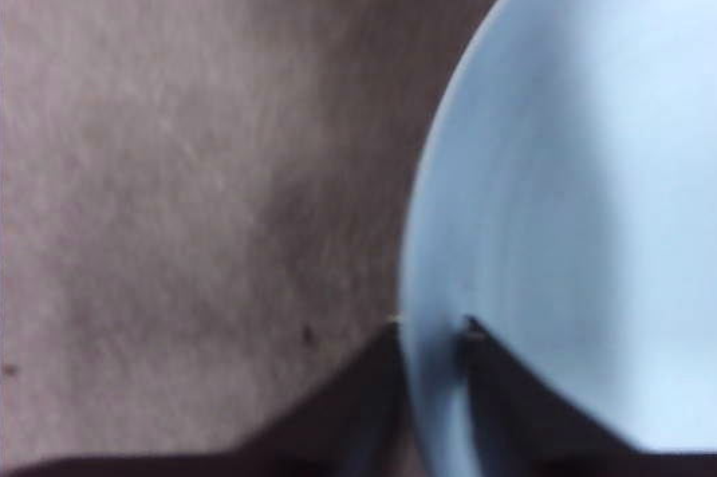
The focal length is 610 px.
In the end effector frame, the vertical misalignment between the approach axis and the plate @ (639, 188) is 2.5 cm up.
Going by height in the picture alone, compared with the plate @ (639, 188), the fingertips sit lower.
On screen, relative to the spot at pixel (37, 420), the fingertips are higher.
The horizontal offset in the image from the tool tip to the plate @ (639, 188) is 5.0 cm to the right.
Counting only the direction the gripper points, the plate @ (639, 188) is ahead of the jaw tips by 2.7 cm.
